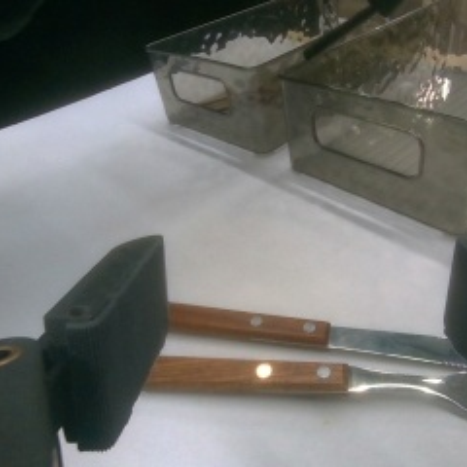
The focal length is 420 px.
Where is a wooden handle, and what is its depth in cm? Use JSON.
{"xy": [181, 374], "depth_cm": 19.6}
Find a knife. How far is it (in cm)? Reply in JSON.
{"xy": [191, 318], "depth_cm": 22.3}
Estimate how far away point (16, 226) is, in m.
0.330
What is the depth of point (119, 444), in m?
0.187
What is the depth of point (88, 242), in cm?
30.3
